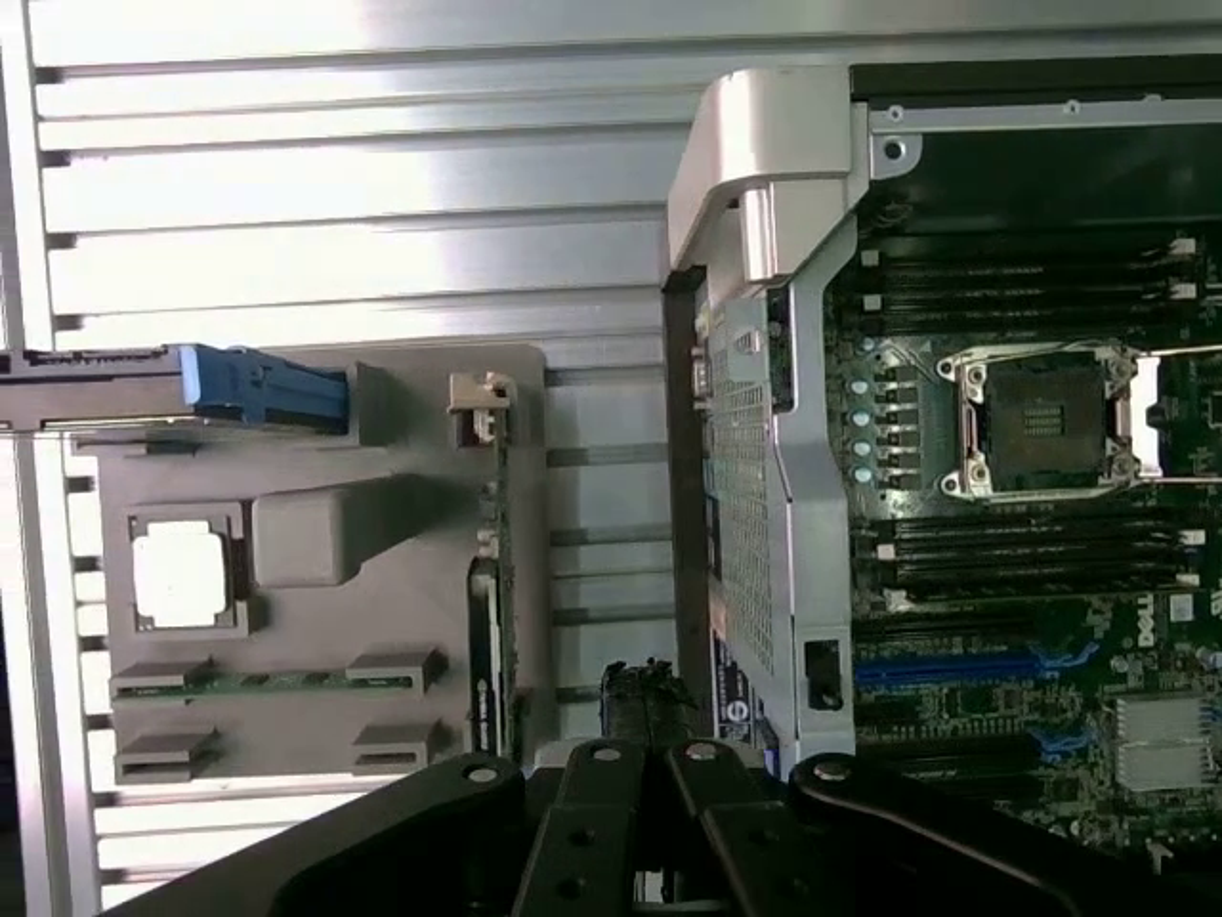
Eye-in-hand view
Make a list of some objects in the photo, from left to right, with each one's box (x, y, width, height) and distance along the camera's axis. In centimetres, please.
1. gray parts tray: [88, 344, 468, 437]; 36.9 cm
2. gray plastic block: [111, 659, 101, 34]; 34.5 cm
3. gray plastic block: [115, 730, 103, 53]; 34.5 cm
4. gray plastic block: [252, 476, 172, 112]; 22.7 cm
5. gray plastic block: [346, 650, 101, 47]; 34.8 cm
6. gray plastic block: [348, 363, 49, 84]; 34.4 cm
7. gray plastic block: [351, 722, 94, 54]; 34.8 cm
8. green motherboard: [823, 227, 399, 638]; 35.7 cm

